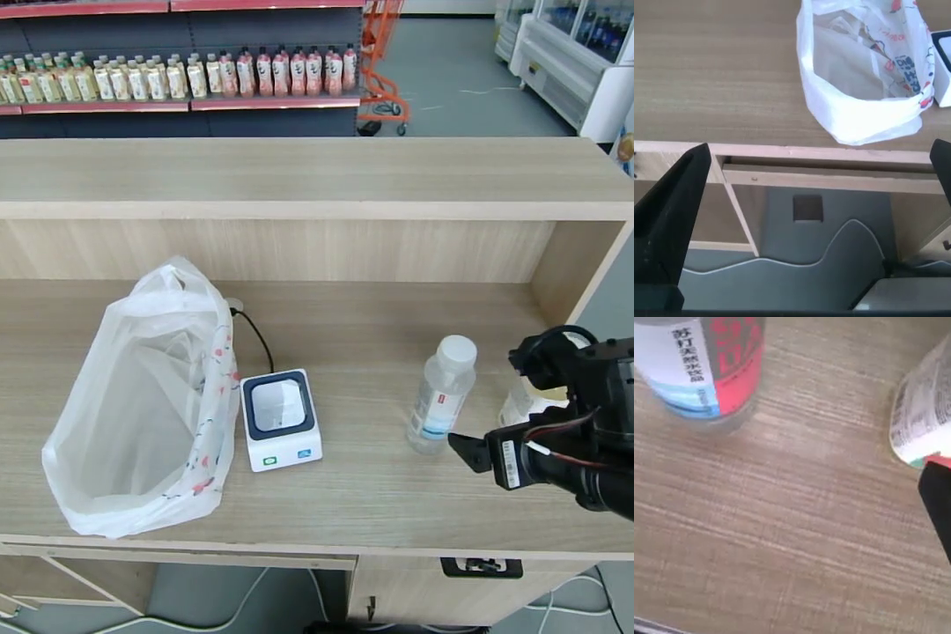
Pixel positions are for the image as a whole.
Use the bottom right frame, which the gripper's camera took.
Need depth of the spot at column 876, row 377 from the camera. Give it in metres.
Approximately 0.258 m.

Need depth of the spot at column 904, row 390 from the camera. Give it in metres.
Approximately 0.242 m.

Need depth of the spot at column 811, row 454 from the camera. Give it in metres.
Approximately 0.248 m.

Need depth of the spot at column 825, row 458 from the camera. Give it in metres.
Approximately 0.248 m.

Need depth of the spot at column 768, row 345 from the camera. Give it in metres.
Approximately 0.255 m.

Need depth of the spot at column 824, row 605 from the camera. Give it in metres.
Approximately 0.237 m.

